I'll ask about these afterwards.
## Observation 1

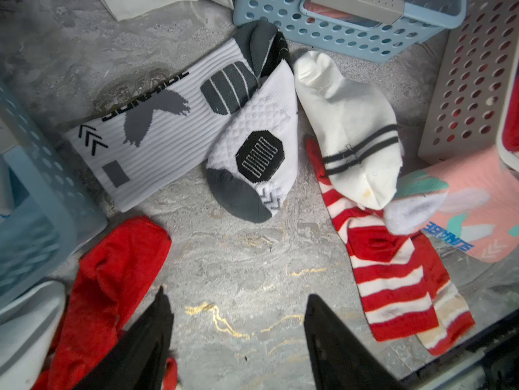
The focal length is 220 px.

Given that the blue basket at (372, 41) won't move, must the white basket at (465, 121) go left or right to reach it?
left
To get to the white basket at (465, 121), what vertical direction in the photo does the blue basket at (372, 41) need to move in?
down
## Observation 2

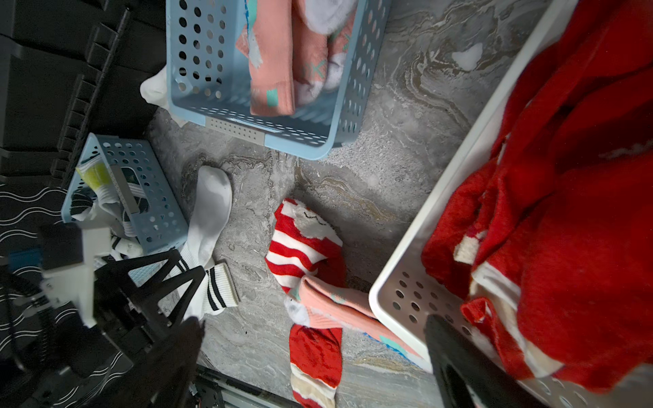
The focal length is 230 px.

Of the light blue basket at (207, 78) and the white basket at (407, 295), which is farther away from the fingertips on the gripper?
light blue basket
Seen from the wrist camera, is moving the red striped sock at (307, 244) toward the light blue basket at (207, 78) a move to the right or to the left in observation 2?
left
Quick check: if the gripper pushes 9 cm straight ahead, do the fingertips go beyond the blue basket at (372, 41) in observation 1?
no
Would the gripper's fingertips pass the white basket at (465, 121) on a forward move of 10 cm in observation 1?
no
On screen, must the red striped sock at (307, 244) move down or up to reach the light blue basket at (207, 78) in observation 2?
up
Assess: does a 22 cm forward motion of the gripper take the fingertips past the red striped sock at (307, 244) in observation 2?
yes
